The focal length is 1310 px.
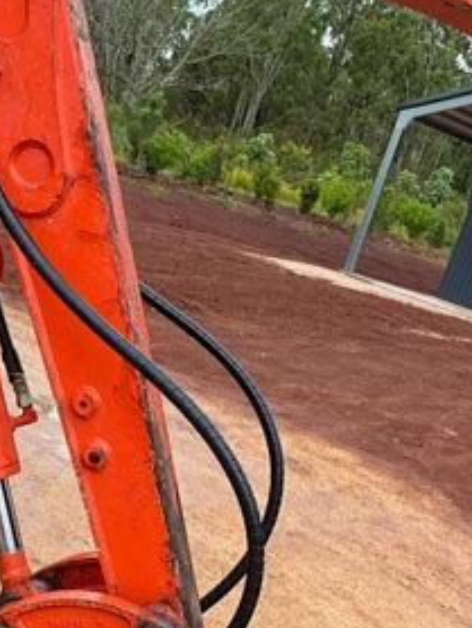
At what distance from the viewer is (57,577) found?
2228 mm

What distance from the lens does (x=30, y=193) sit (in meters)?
2.09

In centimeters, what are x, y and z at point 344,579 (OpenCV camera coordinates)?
(56, 135, 666)

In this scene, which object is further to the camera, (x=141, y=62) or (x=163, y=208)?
(x=141, y=62)

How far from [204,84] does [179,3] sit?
6472 mm

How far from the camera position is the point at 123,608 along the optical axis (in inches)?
80.8

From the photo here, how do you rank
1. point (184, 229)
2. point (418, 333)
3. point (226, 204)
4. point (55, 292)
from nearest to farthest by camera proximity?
1. point (55, 292)
2. point (418, 333)
3. point (184, 229)
4. point (226, 204)

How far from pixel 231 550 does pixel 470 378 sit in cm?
871

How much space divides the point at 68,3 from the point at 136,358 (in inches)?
22.3

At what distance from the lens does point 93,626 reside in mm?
2063

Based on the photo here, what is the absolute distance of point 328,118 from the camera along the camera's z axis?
189 feet

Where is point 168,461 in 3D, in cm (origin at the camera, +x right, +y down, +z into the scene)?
(-11, 24, 214)

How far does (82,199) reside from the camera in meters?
2.09

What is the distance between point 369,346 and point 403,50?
148 ft

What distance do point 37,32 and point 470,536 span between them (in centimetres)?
670

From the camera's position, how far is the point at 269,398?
10468 mm

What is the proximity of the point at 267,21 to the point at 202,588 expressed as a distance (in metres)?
47.6

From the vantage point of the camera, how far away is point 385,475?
29.8 feet

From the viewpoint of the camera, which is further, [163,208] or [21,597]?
[163,208]

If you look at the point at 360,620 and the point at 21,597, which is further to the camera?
the point at 360,620

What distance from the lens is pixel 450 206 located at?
44.2 m

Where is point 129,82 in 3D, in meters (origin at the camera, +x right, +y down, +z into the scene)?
(-3.46, -7.45, 43.35)

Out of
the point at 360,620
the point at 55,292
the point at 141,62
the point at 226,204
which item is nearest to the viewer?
the point at 55,292
